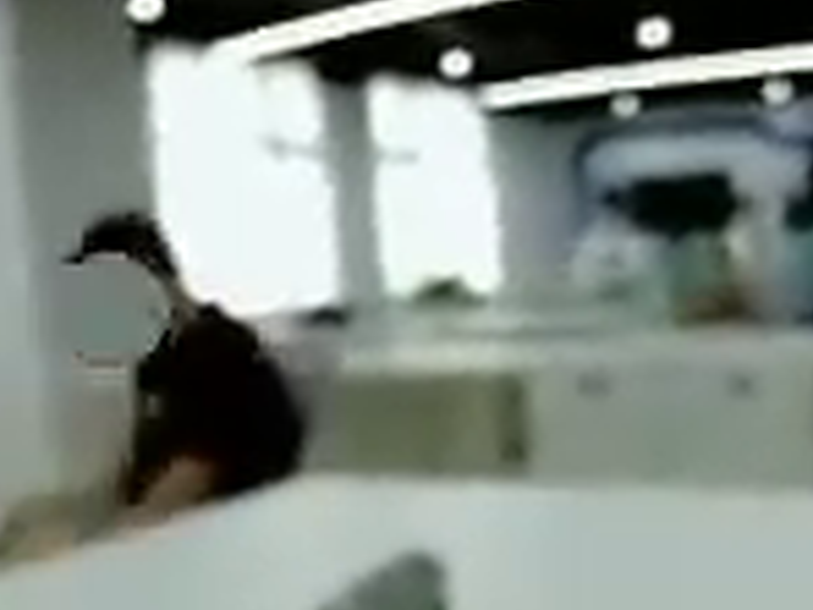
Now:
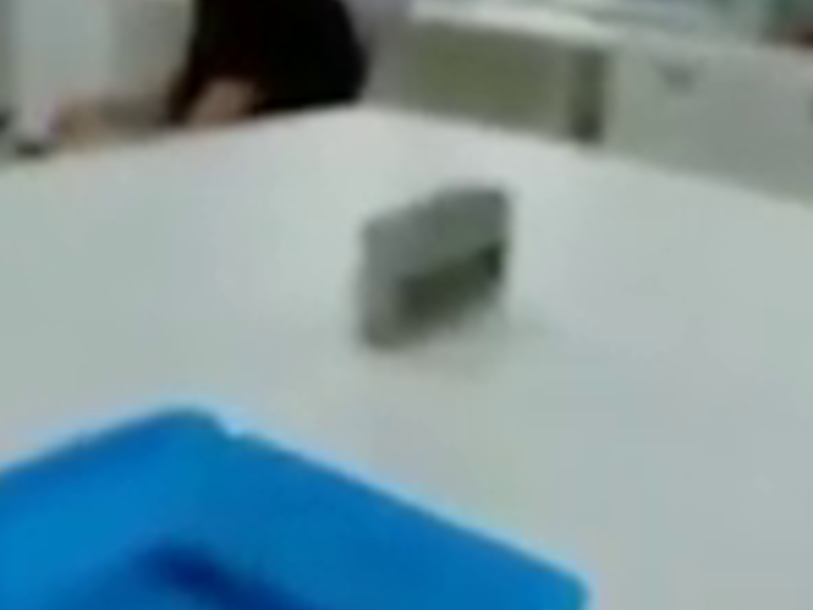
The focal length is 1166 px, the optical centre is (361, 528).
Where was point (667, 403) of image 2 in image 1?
out of view
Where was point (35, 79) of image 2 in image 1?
out of view
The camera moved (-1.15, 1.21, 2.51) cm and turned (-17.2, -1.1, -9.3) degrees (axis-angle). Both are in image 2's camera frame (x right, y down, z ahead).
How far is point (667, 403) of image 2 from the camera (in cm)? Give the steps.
Same point in image 1: out of view, so can't triangulate
Depth by eye ≈ 57.1 cm
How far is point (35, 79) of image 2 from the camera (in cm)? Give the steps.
Same point in image 1: out of view, so can't triangulate
Depth by eye ≈ 411.7 cm
